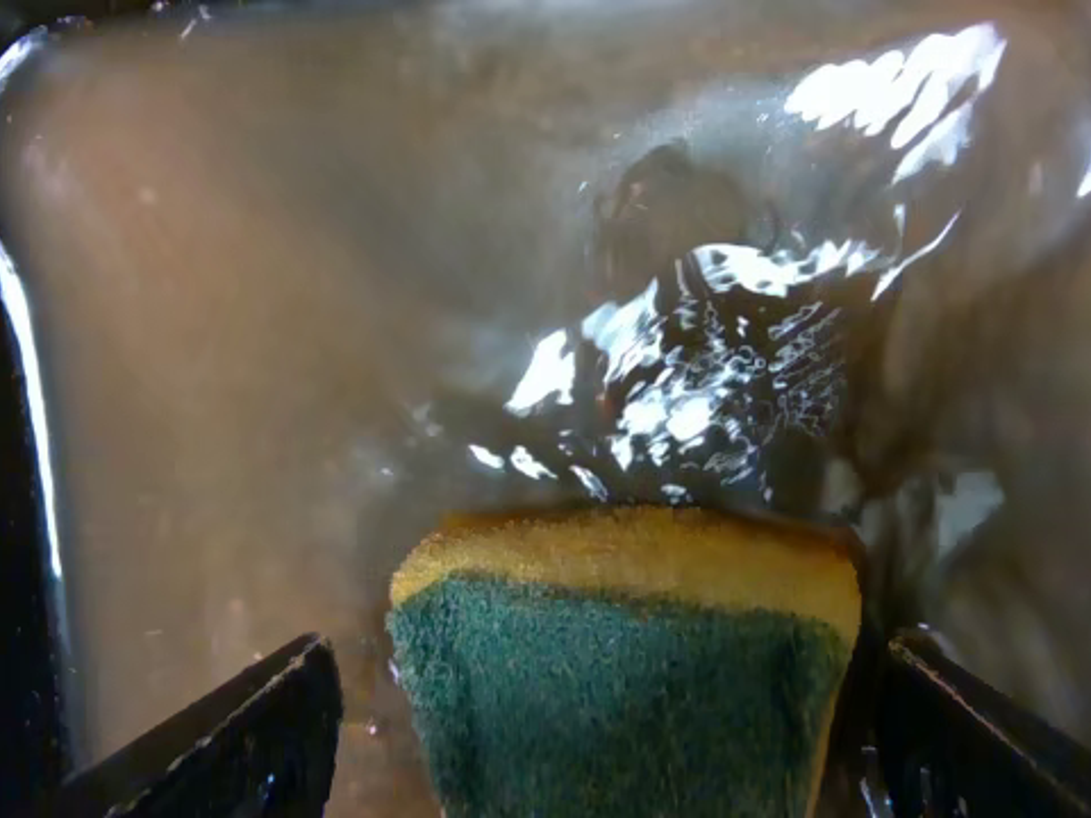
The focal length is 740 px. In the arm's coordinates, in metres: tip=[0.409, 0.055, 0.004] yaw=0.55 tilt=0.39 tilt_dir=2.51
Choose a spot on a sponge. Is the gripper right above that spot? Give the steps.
Sponge: at (623, 639)
Spot straight below the gripper: (603, 676)
Offset right in the picture ≈ 0.005 m
Offset up in the picture ≈ 0.010 m
Picture right, in the arm's axes = (cos(yaw), sin(yaw)) = (cos(0.55), sin(0.55)) = (0.853, 0.523)
Picture up, in the arm's axes = (-sin(yaw), cos(yaw)) = (-0.523, 0.853)
Move = offset right × picture right + offset up × picture up = 0.005 × (0.853, 0.523) + 0.010 × (-0.523, 0.853) = (-0.001, 0.011) m
New position = tip + move = (0.409, 0.055) + (-0.001, 0.011) = (0.408, 0.066) m
Length of the move = √((-0.001)² + 0.011²) = 0.011 m
Lined up (within 0.02 m)? 0.011 < 0.02, so yes
